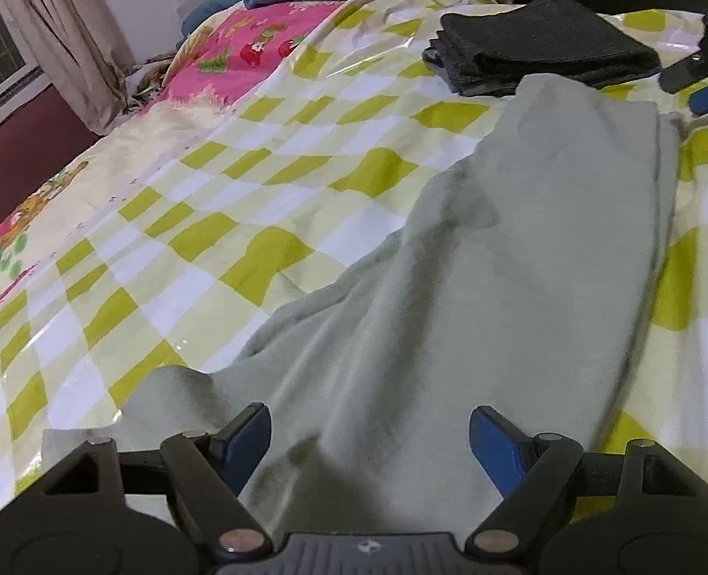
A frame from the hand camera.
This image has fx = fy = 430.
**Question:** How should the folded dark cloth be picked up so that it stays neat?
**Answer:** Grip all its layers together

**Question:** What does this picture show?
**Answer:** A gripper is held over a grey cloth item spread on a yellow-green and white checked cover, with a folded dark cloth behind it.

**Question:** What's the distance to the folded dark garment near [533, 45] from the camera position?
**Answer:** ~0.372 metres

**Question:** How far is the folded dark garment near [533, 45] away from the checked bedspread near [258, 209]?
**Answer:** ~0.324 metres

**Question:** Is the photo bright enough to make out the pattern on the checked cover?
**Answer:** Yes, it's clearly visible

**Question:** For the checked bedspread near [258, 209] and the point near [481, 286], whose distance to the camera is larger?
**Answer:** The checked bedspread

